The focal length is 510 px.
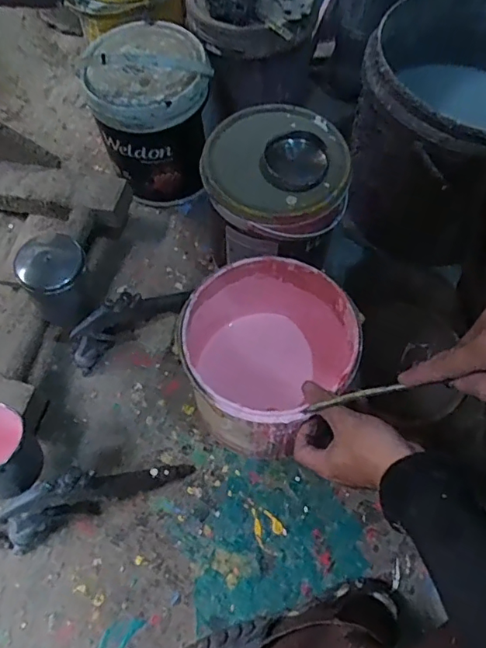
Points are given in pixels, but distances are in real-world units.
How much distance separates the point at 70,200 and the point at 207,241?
21.1 centimetres

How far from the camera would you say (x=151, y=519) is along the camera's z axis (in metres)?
0.611

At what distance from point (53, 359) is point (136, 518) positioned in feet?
0.831

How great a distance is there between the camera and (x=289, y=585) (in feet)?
1.900

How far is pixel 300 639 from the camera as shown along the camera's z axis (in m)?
0.433

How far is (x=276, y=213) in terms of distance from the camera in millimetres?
574

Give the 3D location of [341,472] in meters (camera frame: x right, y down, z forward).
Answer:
(0.085, 0.127, 0.436)

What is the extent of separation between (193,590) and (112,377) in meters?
0.289

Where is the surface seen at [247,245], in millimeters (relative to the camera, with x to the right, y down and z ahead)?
(5, -98, 638)

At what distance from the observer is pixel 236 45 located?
722mm

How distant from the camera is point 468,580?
31.7 cm

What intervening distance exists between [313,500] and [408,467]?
0.258 metres

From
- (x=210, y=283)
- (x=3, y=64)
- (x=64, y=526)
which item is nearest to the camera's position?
(x=210, y=283)

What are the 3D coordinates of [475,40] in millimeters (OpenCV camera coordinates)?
(316, -385, 689)

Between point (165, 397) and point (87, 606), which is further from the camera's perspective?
point (165, 397)

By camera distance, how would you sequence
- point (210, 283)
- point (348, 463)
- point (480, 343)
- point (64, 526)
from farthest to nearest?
point (64, 526)
point (210, 283)
point (348, 463)
point (480, 343)

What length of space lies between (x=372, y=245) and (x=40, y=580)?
2.094ft

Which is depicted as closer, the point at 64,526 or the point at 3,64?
the point at 64,526

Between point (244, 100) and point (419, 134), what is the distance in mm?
310

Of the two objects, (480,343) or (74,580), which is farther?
(74,580)

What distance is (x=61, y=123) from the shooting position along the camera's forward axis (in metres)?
0.923

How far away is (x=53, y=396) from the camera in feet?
2.271

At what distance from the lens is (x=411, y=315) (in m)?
0.724
